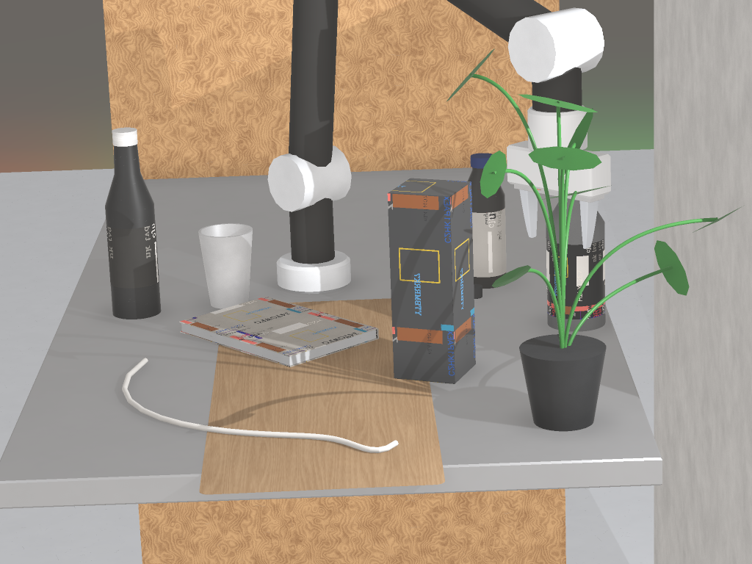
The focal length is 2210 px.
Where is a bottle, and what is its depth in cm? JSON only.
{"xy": [131, 234], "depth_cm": 269.0}
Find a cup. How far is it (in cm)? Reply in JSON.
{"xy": [227, 262], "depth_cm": 272.4}
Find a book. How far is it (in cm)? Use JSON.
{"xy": [279, 330], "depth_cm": 260.8}
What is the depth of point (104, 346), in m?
2.618
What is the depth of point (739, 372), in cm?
268.1
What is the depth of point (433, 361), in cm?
244.3
